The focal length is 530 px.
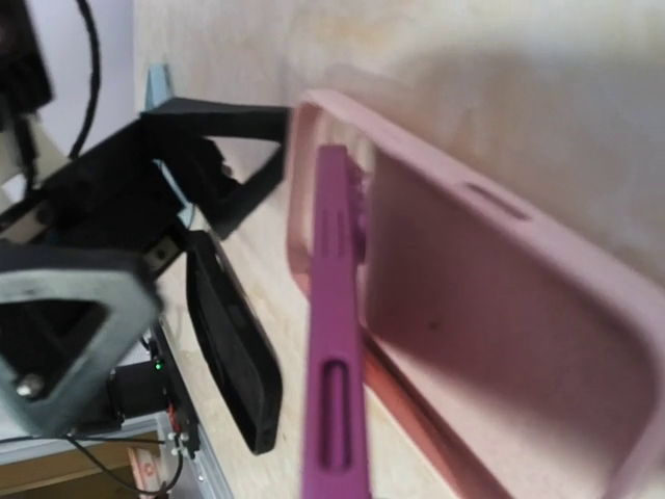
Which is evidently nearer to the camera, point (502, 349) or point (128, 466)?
point (502, 349)

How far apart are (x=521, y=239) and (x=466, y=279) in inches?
0.81

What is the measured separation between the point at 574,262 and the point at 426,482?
0.099m

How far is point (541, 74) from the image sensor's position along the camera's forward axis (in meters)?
0.103

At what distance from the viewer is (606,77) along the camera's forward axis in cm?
9.0

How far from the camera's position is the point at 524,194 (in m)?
0.113

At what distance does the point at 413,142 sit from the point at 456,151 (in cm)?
1.3

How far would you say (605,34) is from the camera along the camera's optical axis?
0.291 ft

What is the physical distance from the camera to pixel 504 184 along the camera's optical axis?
118mm

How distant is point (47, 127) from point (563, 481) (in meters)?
0.695

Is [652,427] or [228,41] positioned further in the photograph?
[228,41]

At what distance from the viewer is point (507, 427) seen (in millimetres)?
117

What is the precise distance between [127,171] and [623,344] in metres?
0.197

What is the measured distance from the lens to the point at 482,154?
0.123m

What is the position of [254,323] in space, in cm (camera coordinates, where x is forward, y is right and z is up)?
(29.7, -4.2, -4.2)

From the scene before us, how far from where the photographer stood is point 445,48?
128mm

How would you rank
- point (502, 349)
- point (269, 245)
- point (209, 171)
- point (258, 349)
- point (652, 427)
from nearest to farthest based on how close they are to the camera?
point (652, 427) → point (502, 349) → point (209, 171) → point (269, 245) → point (258, 349)

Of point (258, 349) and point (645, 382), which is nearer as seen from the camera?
point (645, 382)

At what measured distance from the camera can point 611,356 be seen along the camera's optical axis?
89 mm

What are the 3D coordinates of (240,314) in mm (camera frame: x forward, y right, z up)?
(300, -50, -37)

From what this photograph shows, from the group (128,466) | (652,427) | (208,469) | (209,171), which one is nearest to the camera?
(652,427)

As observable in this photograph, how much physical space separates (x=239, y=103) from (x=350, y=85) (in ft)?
0.379

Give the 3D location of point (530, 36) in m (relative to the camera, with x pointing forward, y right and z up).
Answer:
(0.104, 0.043, 0.045)
